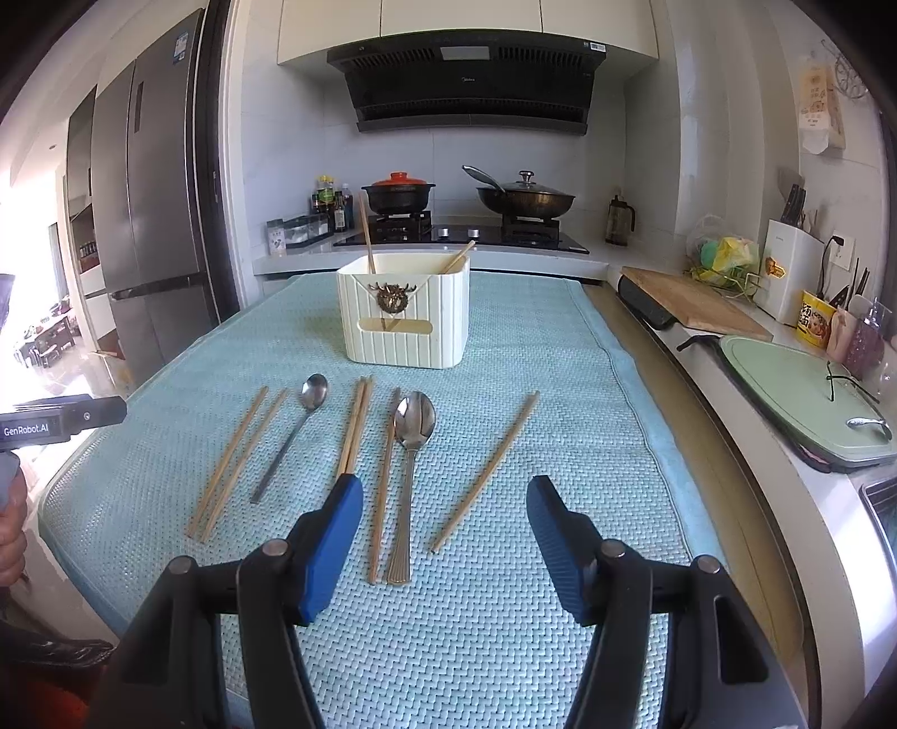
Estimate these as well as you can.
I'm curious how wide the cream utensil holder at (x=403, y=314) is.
162 mm
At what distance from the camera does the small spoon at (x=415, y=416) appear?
333 mm
